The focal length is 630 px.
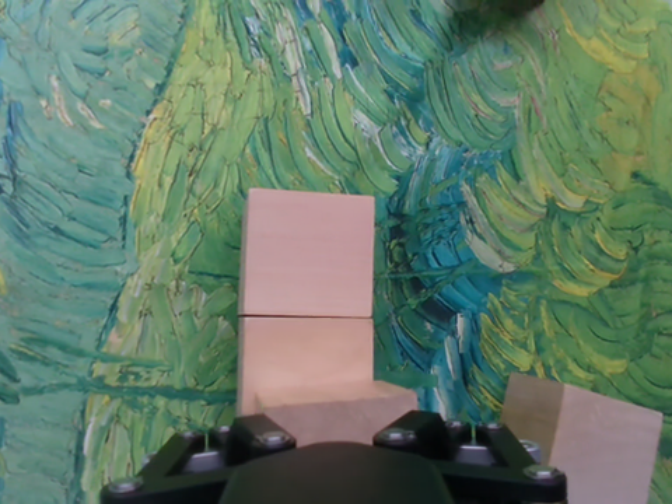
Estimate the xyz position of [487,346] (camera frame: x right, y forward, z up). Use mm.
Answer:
(88, 366, -55)

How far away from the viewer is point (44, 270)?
0.32 meters

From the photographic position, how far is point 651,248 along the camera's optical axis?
39.4 centimetres

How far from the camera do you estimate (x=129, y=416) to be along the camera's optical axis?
1.065 ft

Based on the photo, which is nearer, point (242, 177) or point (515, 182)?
point (242, 177)

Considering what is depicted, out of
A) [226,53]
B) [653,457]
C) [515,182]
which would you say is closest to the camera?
[653,457]

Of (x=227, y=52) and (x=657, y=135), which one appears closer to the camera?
(x=227, y=52)

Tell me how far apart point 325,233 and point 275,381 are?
0.235 ft

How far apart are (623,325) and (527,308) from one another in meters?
0.06

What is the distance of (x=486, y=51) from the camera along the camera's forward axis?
38.2 cm

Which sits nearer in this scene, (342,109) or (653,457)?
(653,457)

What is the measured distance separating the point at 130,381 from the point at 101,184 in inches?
4.05

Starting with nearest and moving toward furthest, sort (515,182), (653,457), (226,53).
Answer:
1. (653,457)
2. (226,53)
3. (515,182)

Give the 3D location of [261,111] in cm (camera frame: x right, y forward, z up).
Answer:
(-4.2, 35.1, 7.8)

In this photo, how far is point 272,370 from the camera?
28.6 cm

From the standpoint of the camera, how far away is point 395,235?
1.180 feet

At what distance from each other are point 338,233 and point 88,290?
13.3cm

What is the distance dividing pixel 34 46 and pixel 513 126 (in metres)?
0.27

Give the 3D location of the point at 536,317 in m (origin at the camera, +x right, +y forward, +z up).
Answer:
(0.119, 0.374, -0.039)

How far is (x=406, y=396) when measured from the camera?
0.891ft

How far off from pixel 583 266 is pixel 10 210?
0.32 m

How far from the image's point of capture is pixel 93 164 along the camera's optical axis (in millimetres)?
331

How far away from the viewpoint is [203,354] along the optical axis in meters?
0.33
